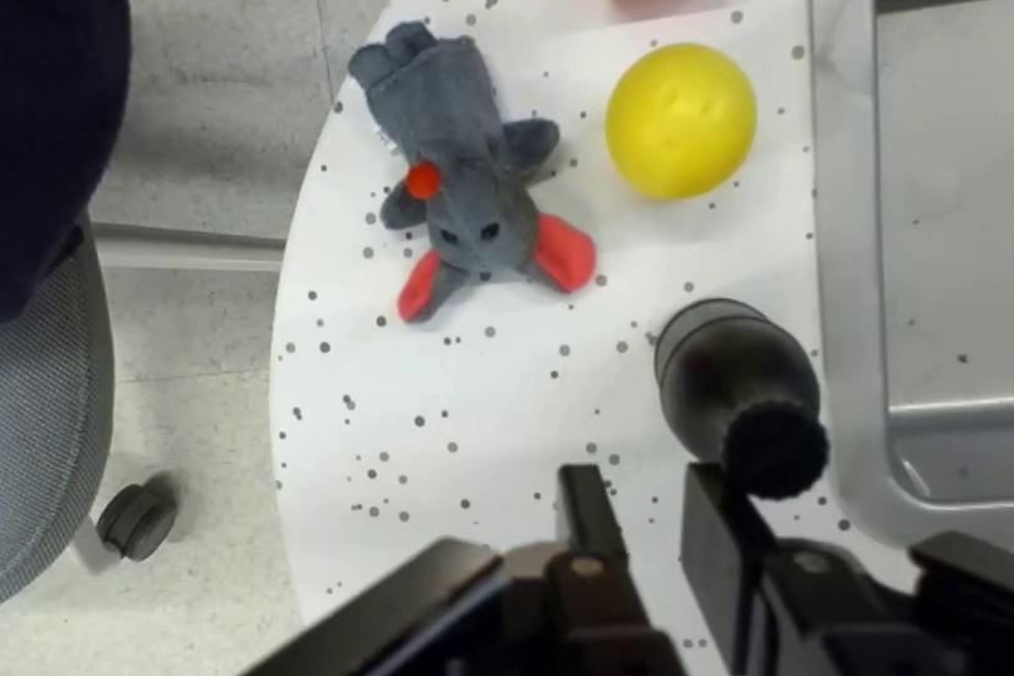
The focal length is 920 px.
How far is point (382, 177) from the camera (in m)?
0.260
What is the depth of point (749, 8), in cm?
23.4
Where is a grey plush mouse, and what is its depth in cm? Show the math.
Location: (475, 155)
Opposite edges: (447, 38), (494, 270)
Span in pixels = √((494 − 447)² + (270 − 38)²) = 237 px
Physical span ≈ 5.8 cm
Depth = focal length × physical span ÷ span in pixels = 920 × 5.8 ÷ 237 = 22.5 cm
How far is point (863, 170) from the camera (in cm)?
23.5
